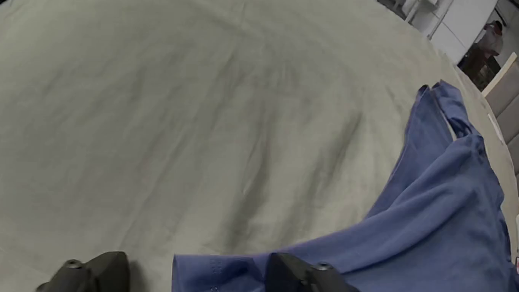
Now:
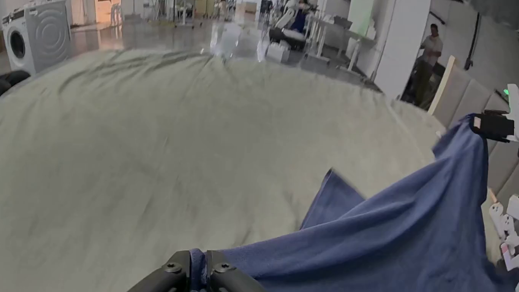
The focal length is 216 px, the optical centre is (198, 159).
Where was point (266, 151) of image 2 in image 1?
[356, 46]
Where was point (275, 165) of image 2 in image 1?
[369, 62]
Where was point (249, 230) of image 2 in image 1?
[359, 117]
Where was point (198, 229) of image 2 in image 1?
[301, 99]
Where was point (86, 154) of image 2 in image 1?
[138, 9]
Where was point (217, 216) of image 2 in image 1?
[321, 90]
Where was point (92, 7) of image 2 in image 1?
out of view
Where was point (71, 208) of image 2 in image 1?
[113, 58]
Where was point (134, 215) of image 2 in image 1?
[210, 67]
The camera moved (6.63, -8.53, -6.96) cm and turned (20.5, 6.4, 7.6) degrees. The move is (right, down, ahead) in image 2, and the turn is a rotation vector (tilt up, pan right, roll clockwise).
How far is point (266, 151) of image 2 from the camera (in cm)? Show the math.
In image 1: (356, 46)
Lens distortion: too large to triangulate
Estimated depth ≈ 38.4 cm
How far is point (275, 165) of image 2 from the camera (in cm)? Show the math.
In image 1: (369, 62)
Lens distortion: too large to triangulate
Estimated depth ≈ 35.4 cm
